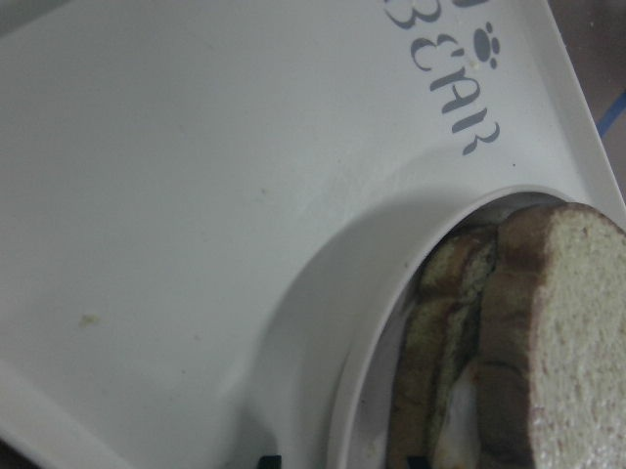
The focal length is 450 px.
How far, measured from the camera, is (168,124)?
12.9 cm

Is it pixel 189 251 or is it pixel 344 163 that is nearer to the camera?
pixel 189 251

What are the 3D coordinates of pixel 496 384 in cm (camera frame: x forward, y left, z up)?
(14.5, -5.8, -4.7)

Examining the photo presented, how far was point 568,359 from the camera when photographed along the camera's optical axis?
149mm

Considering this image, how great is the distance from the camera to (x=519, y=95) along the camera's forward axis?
22.3 centimetres

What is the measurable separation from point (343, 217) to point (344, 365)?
0.177ft

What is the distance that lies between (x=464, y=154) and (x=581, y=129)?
102mm

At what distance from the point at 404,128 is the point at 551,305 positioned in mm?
84

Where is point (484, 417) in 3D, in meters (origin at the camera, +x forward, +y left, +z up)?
(0.146, -0.055, -0.058)

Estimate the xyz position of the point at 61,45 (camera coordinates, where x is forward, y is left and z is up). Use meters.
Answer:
(0.114, 0.064, 0.048)

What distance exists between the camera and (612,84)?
0.281 m

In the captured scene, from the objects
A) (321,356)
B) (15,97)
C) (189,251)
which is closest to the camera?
(15,97)

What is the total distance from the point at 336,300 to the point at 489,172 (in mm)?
101

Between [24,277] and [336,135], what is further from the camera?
[336,135]

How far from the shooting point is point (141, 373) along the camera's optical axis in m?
0.124

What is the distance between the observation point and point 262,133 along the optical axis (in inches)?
5.73

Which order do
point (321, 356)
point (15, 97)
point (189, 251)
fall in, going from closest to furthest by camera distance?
point (15, 97) → point (189, 251) → point (321, 356)

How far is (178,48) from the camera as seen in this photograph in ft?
0.428

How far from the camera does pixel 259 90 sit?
5.71 inches

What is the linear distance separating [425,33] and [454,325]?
0.118 metres

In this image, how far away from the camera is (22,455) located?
10.9cm

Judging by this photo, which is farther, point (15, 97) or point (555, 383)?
point (555, 383)
